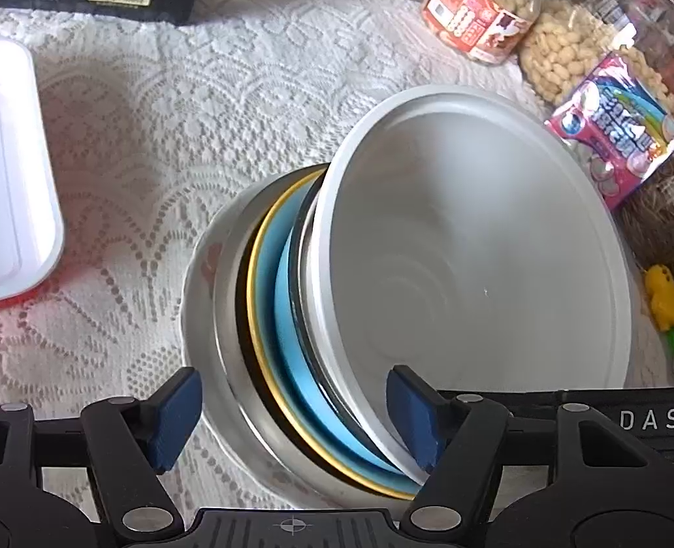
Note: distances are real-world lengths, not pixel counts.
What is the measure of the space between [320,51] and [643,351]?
0.409m

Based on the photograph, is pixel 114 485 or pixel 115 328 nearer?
pixel 114 485

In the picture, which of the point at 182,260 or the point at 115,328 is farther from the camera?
the point at 182,260

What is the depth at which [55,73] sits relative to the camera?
0.268 meters

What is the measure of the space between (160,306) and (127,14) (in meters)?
0.242

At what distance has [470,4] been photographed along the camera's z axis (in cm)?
45.9

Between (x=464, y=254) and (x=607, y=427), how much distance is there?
111 millimetres

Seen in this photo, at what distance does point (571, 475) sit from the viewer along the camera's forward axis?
2.72 inches

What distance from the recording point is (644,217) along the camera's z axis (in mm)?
453

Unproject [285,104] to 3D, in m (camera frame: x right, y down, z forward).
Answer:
(-0.037, -0.125, 0.342)

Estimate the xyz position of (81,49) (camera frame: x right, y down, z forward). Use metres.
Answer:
(-0.179, -0.160, 0.287)

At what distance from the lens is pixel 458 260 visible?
187mm

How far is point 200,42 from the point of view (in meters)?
0.338

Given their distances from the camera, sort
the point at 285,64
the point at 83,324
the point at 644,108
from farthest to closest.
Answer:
the point at 644,108 > the point at 285,64 > the point at 83,324

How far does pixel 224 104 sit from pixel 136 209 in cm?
11.0

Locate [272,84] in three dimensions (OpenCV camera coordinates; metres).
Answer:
(-0.047, -0.142, 0.346)

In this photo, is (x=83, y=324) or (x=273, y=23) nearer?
(x=83, y=324)

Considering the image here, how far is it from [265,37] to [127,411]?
1.185 feet

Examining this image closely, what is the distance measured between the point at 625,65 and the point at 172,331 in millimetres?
477

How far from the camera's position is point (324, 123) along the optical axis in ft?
1.149

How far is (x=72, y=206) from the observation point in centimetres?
23.5

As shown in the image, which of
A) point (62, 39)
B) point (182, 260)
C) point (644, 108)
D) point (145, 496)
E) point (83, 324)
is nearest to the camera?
point (145, 496)

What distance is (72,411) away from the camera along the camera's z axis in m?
0.190
